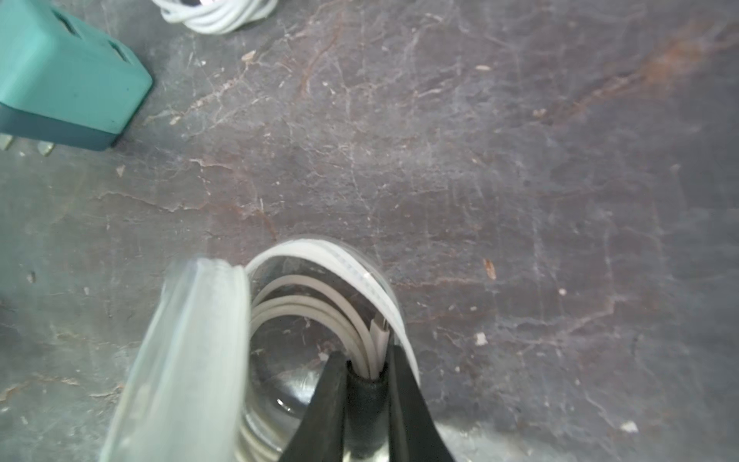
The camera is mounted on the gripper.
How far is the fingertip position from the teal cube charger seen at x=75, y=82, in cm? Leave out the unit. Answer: 15.5
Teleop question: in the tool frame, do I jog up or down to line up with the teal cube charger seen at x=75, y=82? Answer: up
